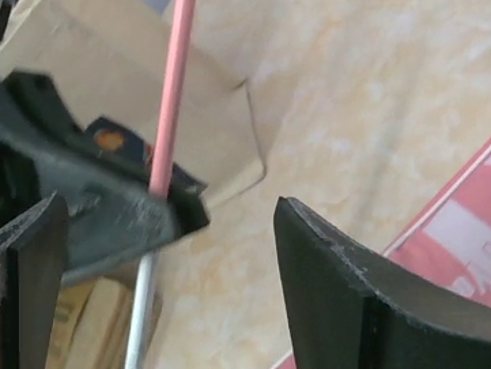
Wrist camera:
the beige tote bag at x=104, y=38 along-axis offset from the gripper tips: 9in
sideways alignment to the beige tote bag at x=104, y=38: 2in left
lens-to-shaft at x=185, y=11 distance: 7in
